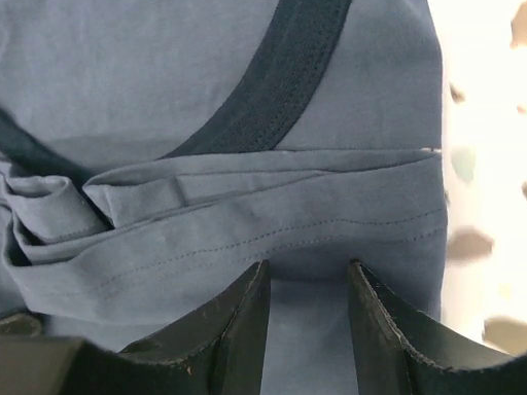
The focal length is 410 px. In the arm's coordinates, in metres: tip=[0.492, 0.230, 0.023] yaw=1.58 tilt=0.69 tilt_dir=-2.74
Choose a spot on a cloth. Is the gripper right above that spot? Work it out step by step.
Cloth: pixel (110, 65)
Where the gripper would land: (308, 272)
Offset right in the image ~ -0.079 m
Offset up in the image ~ 0.076 m
Image right, in the arm's axes = (cos(yaw), sin(yaw)) = (cos(1.58), sin(1.58)) = (-0.009, 1.000)
Image up, in the arm's axes = (-sin(yaw), cos(yaw)) = (-1.000, -0.009)
Move = offset right * image right + offset up * image up = -0.079 * (-0.009, 1.000) + 0.076 * (-1.000, -0.009) = (-0.075, -0.080) m
Target = tip + move = (0.492, 0.230) + (-0.075, -0.080) = (0.417, 0.150) m
Length of the move = sqrt((-0.075)**2 + (-0.080)**2) = 0.110 m
Lined up (within 0.02 m)? 0.110 >= 0.02, so no
